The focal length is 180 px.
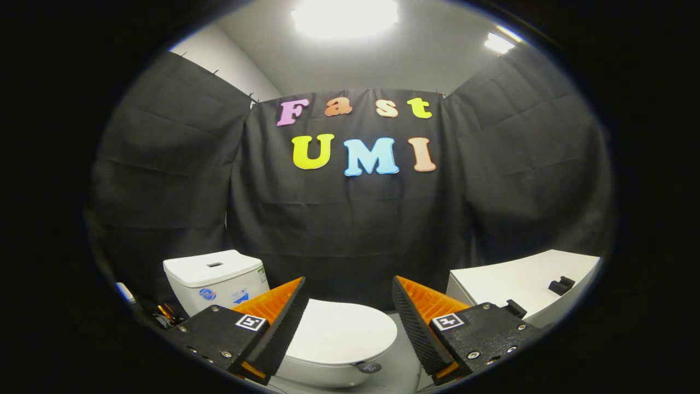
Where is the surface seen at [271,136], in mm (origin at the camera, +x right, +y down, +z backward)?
(-630, -584, -1159)

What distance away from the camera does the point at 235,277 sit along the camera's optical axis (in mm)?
389

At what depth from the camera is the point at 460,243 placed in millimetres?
1050

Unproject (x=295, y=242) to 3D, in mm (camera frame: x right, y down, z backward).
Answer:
(-381, 276, -1071)

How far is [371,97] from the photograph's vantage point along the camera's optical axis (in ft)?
4.129

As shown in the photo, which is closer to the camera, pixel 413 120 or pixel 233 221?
pixel 233 221

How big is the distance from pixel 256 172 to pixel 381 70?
203.2 centimetres

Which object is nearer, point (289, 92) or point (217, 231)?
point (217, 231)

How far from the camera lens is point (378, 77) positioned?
175.8cm

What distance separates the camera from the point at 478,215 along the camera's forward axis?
0.960 metres

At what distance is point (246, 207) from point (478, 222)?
5.173ft

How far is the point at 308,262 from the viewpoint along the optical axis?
1.053 m

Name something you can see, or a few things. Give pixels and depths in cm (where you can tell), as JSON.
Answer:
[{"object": "white tabletop", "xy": [525, 282]}, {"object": "toilet lid", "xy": [340, 333]}, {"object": "cistern", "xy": [216, 276], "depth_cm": 32.6}]

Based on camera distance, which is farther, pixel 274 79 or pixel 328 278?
pixel 274 79

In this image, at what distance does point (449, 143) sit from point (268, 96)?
92.18 inches

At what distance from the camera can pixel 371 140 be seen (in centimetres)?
120.4

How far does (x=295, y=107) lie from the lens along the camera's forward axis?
1243 millimetres

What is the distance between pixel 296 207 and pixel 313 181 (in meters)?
0.221
